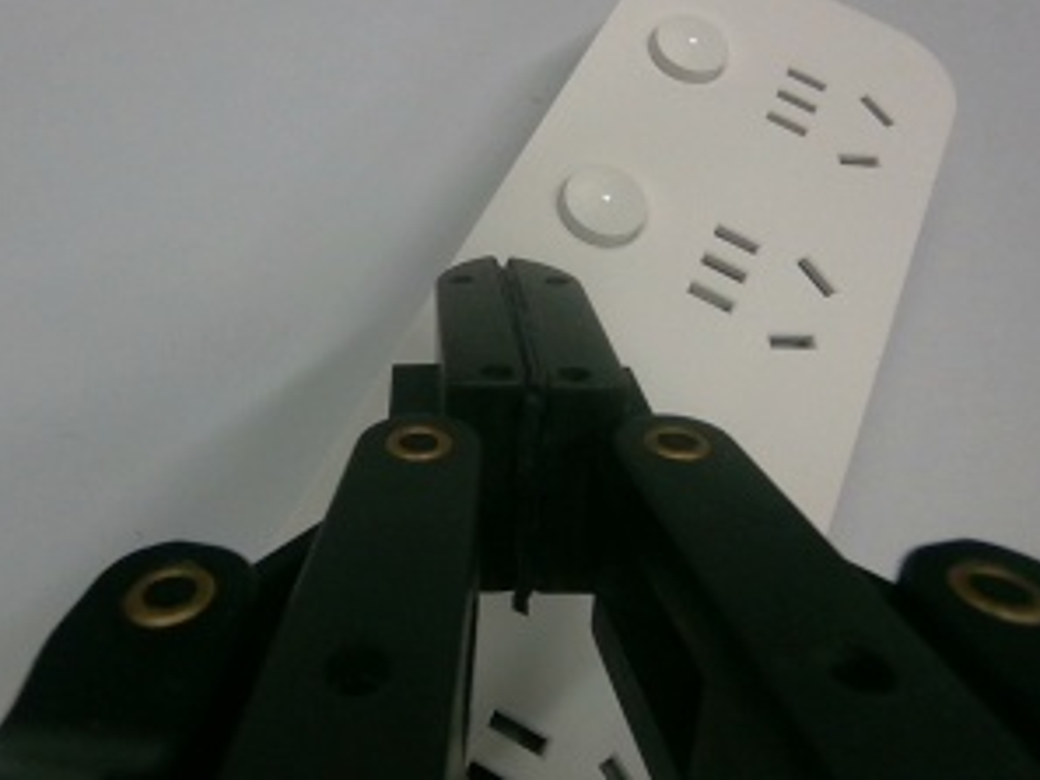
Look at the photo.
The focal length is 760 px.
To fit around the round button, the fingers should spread 0.015 m.
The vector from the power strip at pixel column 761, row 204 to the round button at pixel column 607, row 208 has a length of 0.028 m.
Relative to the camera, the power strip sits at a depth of 0.128 m.
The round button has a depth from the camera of 0.123 m.
